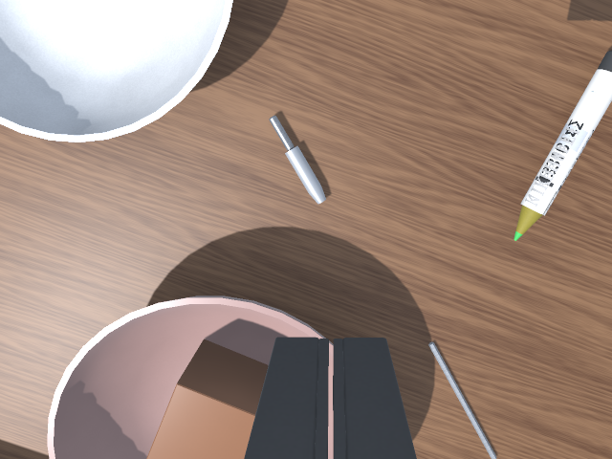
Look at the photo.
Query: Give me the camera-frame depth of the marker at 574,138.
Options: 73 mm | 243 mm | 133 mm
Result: 243 mm
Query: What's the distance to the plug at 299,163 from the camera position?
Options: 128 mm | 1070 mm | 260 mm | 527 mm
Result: 260 mm
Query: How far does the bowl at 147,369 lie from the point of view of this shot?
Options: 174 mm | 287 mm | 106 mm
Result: 287 mm
